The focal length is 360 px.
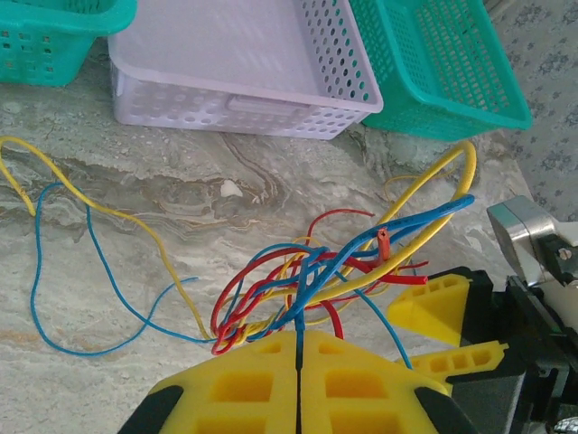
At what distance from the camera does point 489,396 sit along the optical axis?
0.183 meters

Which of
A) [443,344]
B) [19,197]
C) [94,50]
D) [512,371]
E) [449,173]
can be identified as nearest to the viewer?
[512,371]

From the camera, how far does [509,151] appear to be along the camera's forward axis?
0.658 m

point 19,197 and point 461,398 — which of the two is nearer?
point 461,398

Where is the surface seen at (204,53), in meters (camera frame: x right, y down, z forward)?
(-0.095, -0.174, 0.375)

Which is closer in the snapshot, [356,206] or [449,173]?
[356,206]

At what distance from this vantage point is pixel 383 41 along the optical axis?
38.7 centimetres

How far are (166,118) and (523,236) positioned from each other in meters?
0.279

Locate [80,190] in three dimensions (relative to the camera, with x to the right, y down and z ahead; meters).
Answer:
(-0.164, -0.021, 0.271)

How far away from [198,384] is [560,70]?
843 mm

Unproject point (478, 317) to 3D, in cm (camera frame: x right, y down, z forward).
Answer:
(13.6, 7.4, 25.9)

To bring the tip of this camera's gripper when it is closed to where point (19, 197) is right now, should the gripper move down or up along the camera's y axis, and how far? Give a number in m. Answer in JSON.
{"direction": "up", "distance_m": 0.049}

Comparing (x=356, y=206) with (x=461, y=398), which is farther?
(x=356, y=206)

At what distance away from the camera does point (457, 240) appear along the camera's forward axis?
0.483 meters

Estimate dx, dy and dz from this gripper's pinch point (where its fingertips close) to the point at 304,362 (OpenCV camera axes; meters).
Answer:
(0.001, -0.005, -0.020)

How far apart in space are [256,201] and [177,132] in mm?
98

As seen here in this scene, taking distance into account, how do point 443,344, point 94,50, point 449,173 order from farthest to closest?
1. point 449,173
2. point 443,344
3. point 94,50

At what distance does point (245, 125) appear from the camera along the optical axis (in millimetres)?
344

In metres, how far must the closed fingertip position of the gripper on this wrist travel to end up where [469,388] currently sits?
0.139

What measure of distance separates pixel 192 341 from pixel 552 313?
24.5cm

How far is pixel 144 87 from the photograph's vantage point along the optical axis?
25.9 centimetres

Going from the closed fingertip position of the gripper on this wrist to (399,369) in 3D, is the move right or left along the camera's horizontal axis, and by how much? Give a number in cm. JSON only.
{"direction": "right", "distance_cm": 2.0}

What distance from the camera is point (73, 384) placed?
0.228m

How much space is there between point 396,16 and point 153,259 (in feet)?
1.931

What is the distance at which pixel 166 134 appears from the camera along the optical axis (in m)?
0.323

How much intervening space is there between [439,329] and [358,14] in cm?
37.8

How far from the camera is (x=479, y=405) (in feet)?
0.612
